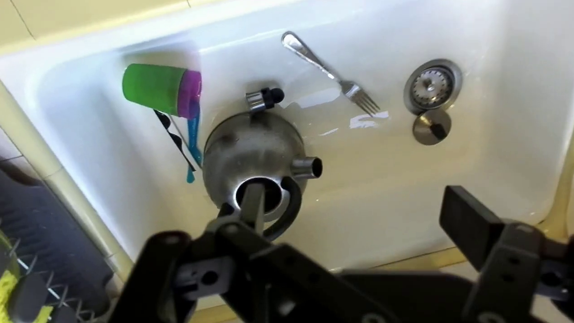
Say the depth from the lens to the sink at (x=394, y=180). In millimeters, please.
around 712 millimeters
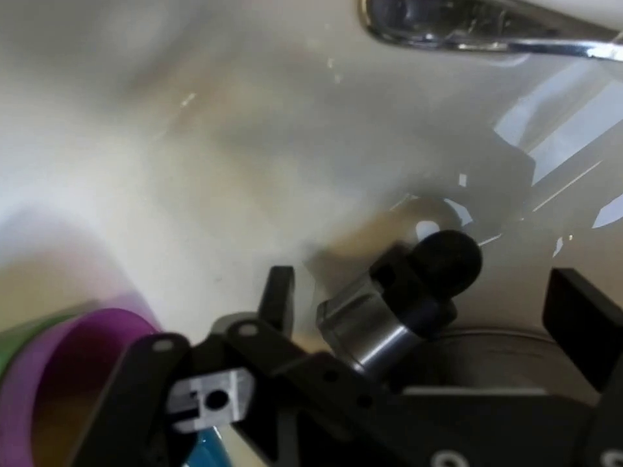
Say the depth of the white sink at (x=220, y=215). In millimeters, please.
around 189 millimeters
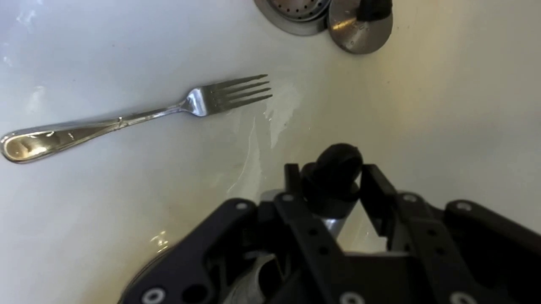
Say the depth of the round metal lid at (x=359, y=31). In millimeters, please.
around 324 millimeters
